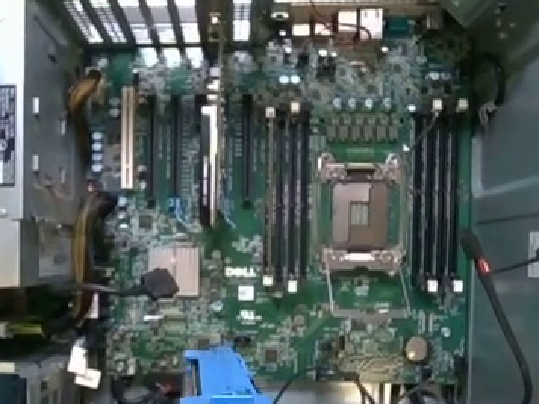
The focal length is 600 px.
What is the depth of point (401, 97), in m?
0.500
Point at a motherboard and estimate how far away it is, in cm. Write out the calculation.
Pixel: (292, 177)
Endpoints: (281, 40), (281, 380)
Span in the image = 380 - 40 = 340 px
True span ≈ 29.2 cm
Depth = focal length × true span / span in the image = 600 × 29.2 / 340 = 51.5 cm
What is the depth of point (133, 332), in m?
0.527
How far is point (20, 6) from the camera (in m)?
0.374
